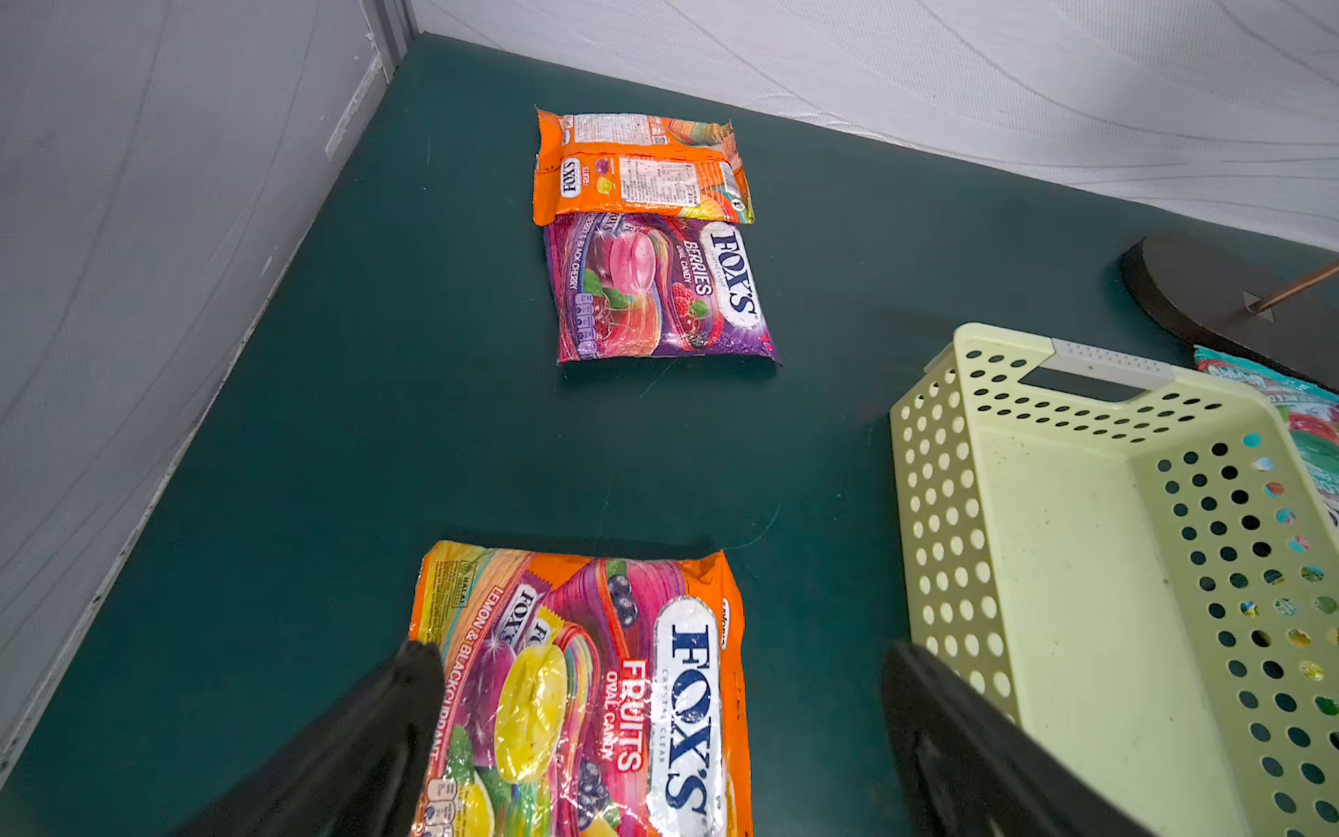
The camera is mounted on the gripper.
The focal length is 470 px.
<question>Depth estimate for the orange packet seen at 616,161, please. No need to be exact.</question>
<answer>36 centimetres</answer>
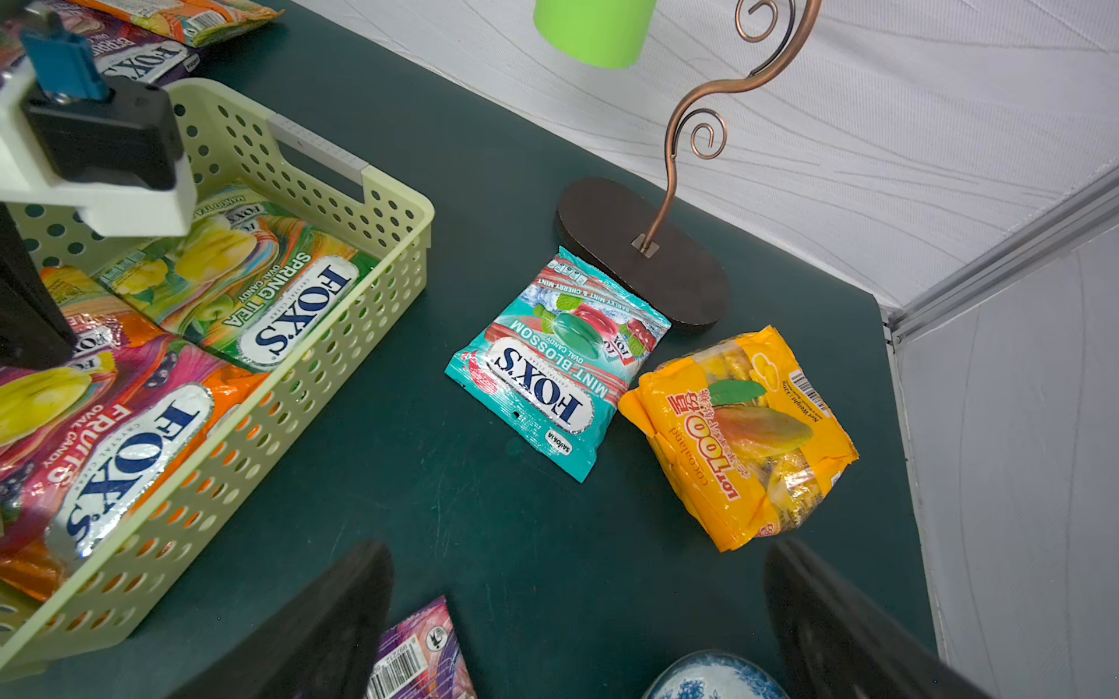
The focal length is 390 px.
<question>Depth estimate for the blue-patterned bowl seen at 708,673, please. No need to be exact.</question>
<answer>24 centimetres</answer>
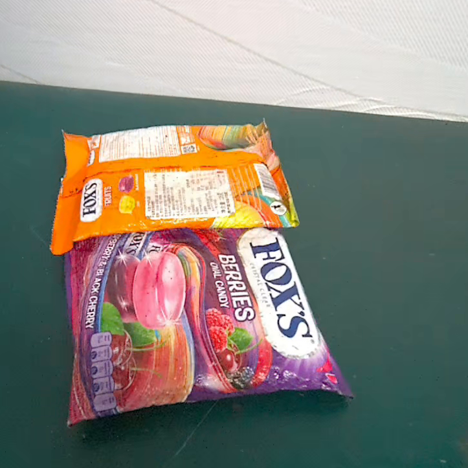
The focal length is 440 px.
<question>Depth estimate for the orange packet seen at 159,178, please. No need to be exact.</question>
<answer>31 centimetres</answer>
